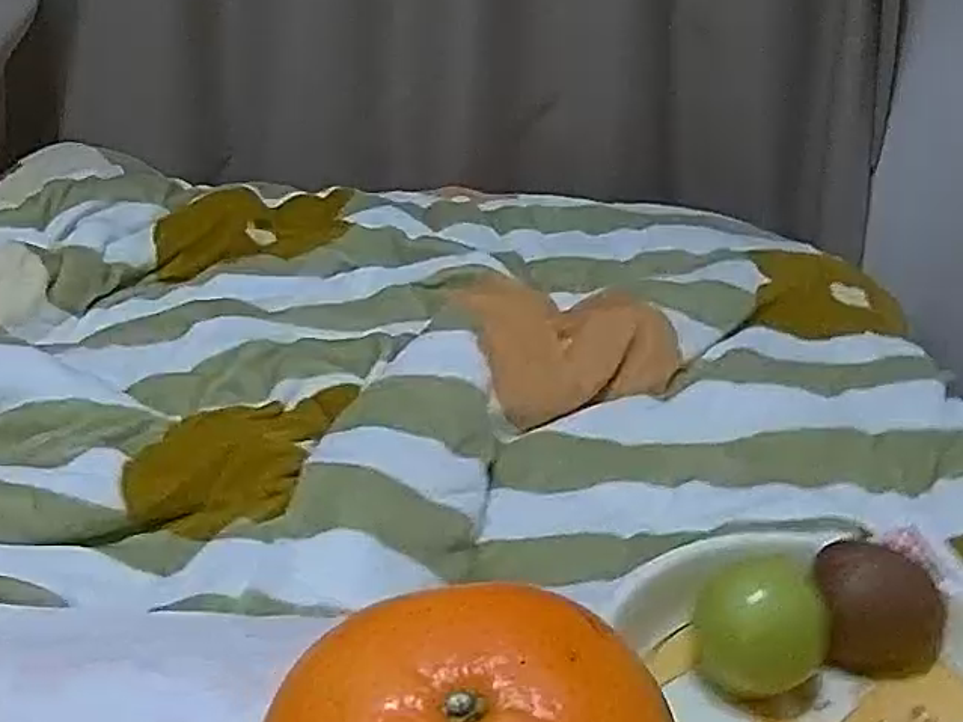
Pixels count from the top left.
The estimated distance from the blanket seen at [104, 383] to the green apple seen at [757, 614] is 68.3 centimetres.
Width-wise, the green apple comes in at 5.3 centimetres.
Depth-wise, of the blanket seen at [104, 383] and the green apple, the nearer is the green apple.
